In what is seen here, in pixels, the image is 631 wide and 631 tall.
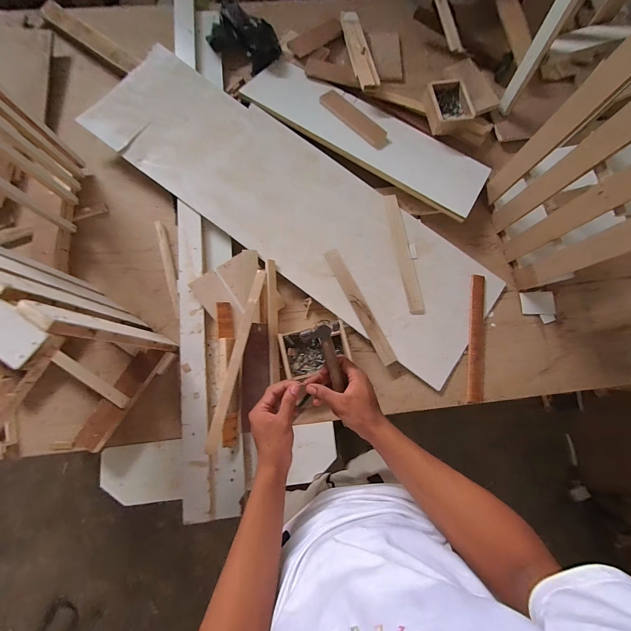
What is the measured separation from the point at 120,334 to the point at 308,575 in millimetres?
429

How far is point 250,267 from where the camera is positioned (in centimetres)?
65.6

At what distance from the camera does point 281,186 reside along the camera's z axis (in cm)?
69.3

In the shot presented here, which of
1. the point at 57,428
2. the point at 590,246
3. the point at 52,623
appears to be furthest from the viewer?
the point at 52,623

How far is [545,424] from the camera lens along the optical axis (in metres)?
1.340

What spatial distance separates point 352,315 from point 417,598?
18.44 inches

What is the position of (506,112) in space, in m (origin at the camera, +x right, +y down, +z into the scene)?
(0.516, -0.548, 0.770)

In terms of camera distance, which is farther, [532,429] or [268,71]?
[532,429]

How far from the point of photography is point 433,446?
155.2 centimetres

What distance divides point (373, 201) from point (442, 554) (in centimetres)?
67.8

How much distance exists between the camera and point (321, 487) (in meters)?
0.510

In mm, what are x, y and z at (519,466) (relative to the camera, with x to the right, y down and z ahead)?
(986, 730, 1379)

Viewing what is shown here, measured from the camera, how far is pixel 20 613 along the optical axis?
4.035 ft

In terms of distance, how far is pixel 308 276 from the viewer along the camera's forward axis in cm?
66.8

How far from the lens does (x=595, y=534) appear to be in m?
1.178

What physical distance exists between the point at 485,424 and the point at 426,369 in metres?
1.124

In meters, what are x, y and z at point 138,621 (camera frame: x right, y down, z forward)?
(-0.725, 1.257, 1.171)

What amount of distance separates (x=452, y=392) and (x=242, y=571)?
1.697 ft

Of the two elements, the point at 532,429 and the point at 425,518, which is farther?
the point at 532,429

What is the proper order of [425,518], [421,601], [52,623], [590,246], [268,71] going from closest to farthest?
[421,601], [425,518], [590,246], [268,71], [52,623]

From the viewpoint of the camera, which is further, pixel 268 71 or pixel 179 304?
pixel 268 71

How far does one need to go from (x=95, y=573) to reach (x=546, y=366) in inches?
74.47

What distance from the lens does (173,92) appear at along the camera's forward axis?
0.718m
